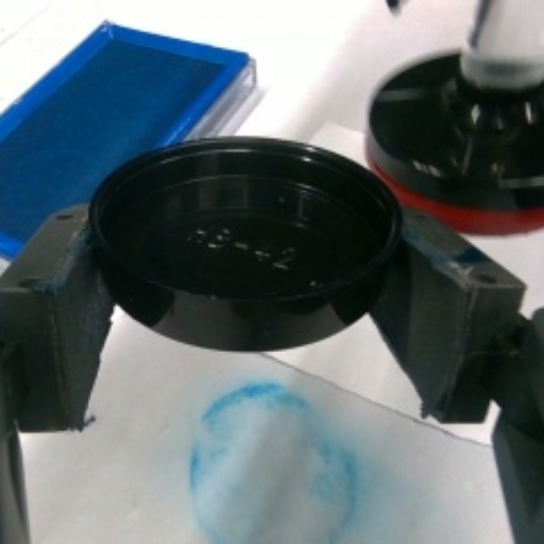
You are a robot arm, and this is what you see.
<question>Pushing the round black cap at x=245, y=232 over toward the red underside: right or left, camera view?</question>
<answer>Right</answer>
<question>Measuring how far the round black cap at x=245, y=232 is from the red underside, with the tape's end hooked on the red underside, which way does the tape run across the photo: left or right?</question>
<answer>Left</answer>
